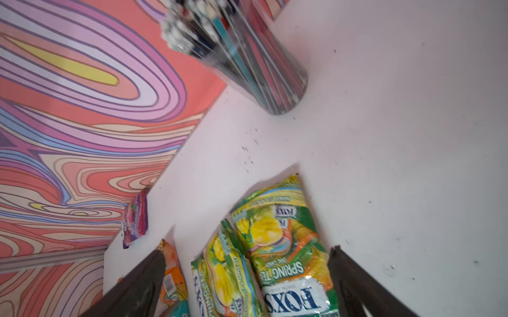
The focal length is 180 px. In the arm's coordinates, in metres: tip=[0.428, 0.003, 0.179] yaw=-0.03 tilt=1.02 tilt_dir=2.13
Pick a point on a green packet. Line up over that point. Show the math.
Green packet: at (272, 217)
Going straight down, the gripper lands at: (333, 237)
Gap right in the picture ≈ -0.063 m
Gap up in the picture ≈ 0.022 m
Picture right, in the arm's axes = (cos(yaw), sin(yaw)) = (cos(-0.03), sin(-0.03)) = (1.000, -0.030)
Picture up, in the arm's axes = (-sin(yaw), cos(yaw)) = (0.030, 1.000)
Move = gap right · picture right + gap up · picture up = -0.063 · (1.000, -0.030) + 0.022 · (0.030, 1.000) = (-0.062, 0.024) m
Target = tip + move = (0.428, 0.003) + (-0.062, 0.024) = (0.366, 0.027) m
Length of the move = √((-0.062)² + 0.024²) = 0.066 m
Lined up to begin with (within 0.02 m)? 0.066 ≥ 0.02, so no
